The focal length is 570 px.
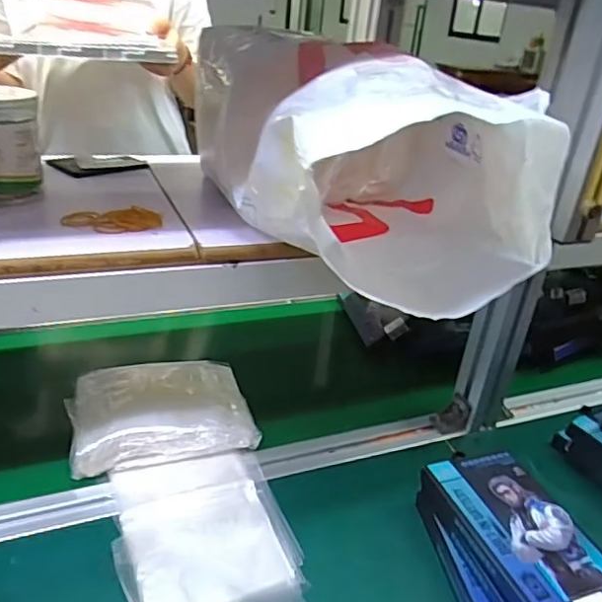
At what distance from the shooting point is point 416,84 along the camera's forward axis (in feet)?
1.301

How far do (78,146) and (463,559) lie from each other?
957mm

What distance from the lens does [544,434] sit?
0.644 metres

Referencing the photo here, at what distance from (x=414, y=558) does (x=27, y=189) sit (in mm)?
479

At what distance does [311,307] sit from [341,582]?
48.8cm

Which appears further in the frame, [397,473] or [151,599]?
[397,473]

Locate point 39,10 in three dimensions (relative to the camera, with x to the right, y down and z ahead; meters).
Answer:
(-0.440, -0.490, 0.966)

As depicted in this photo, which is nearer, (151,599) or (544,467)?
(151,599)

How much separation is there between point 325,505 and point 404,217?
11.57 inches

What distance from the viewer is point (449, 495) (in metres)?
0.496

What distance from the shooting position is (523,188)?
1.435 ft

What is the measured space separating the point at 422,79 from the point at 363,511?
384 millimetres

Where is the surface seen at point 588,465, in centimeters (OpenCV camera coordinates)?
(30.1, 17.2, 59.8)

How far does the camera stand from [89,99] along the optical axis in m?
1.034

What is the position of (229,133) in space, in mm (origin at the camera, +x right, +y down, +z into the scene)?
(-62, -145, 496)

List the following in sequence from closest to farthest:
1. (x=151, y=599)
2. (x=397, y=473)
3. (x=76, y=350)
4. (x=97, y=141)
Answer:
(x=151, y=599), (x=397, y=473), (x=97, y=141), (x=76, y=350)

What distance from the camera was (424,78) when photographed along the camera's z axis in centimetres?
40.9

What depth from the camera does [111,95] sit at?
3.418ft

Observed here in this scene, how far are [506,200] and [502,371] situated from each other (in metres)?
0.231

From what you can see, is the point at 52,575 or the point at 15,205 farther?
the point at 15,205

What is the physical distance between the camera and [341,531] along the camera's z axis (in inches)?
20.40

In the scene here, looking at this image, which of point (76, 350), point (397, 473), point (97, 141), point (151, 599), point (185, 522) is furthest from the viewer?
point (76, 350)

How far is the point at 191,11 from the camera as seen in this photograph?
1034 mm
